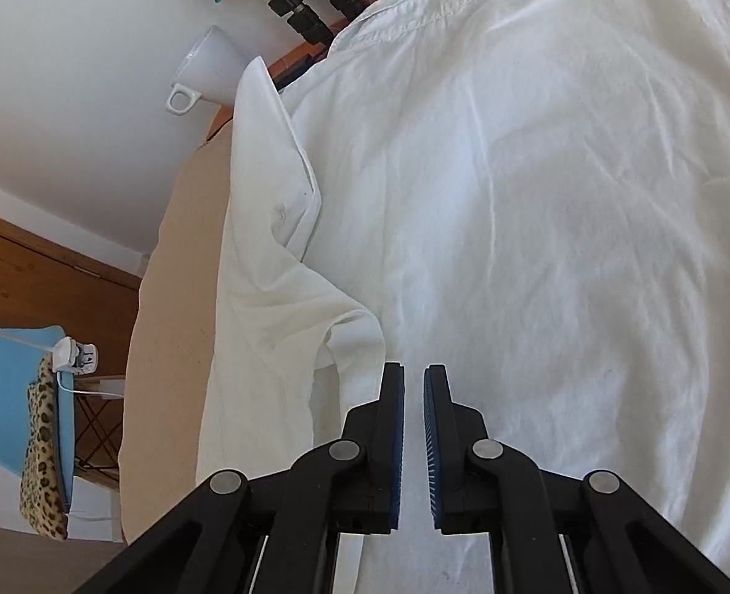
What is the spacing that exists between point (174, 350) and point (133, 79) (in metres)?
0.430

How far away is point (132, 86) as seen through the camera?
441mm

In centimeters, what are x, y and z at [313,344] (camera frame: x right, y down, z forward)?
(-2.2, 2.0, 15.8)

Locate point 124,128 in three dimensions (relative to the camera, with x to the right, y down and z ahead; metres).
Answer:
(-0.463, -0.304, 0.561)

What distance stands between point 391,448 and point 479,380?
0.056m

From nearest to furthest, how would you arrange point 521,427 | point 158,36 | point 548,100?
point 521,427, point 548,100, point 158,36

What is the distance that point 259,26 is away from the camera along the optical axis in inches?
13.47

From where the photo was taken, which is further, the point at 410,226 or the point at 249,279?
the point at 249,279

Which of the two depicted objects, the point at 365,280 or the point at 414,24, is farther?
the point at 414,24

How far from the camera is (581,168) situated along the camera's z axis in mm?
122

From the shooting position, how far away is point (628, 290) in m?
0.102

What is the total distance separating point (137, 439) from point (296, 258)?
32.4 cm

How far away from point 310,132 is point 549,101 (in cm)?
14.5

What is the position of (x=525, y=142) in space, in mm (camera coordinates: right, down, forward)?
(66, -64, 139)

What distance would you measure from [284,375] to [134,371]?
0.320 meters

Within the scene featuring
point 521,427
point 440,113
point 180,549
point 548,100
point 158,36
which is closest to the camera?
point 180,549

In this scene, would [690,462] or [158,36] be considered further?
[158,36]

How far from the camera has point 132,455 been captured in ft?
1.124

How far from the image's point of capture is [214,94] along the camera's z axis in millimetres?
357

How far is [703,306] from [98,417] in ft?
3.346

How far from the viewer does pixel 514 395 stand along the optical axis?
119 millimetres

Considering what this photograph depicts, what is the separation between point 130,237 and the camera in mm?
1274

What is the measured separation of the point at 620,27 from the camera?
115 mm
